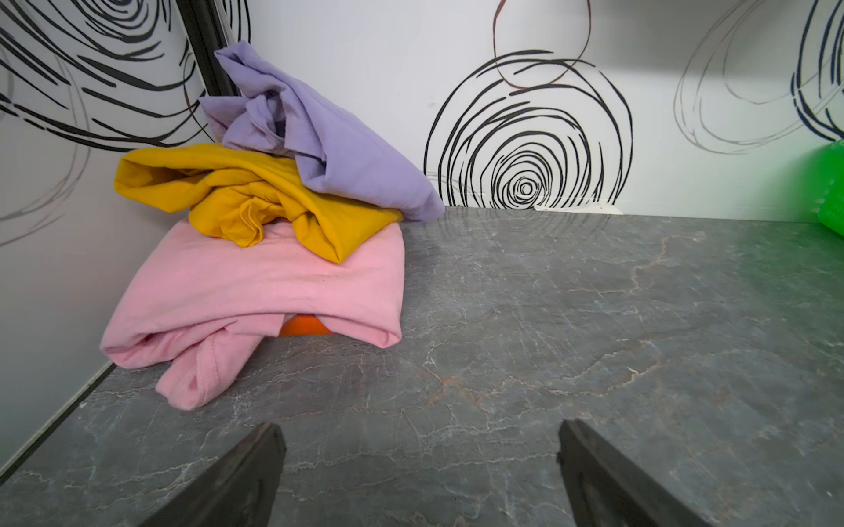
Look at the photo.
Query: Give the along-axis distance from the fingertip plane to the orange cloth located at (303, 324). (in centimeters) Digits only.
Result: 13.6
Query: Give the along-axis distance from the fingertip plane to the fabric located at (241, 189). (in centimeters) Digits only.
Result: 17.0
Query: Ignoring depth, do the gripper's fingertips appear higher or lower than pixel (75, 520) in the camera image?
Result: higher
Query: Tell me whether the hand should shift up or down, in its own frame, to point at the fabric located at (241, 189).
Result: up
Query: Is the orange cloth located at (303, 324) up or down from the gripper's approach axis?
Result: down
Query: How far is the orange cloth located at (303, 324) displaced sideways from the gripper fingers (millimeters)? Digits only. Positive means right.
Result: -96
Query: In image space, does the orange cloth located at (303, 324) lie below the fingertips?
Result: no
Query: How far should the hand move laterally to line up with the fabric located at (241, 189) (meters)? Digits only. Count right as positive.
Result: -0.139
